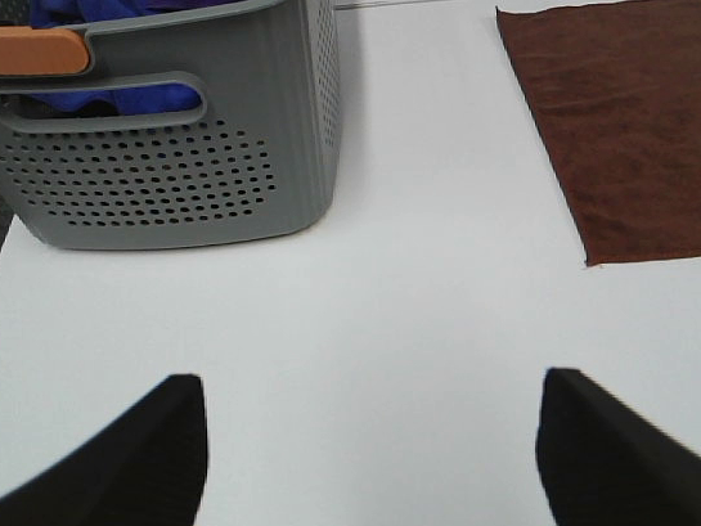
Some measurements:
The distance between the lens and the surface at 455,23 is 66.1 cm.
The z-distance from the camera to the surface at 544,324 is 42.1 cm.
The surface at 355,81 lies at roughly 61.1 cm from the camera.
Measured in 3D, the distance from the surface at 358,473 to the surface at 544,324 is 15.7 cm.
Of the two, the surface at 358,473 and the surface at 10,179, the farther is the surface at 10,179.
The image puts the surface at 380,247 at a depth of 47.7 cm.
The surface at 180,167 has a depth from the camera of 41.9 cm.
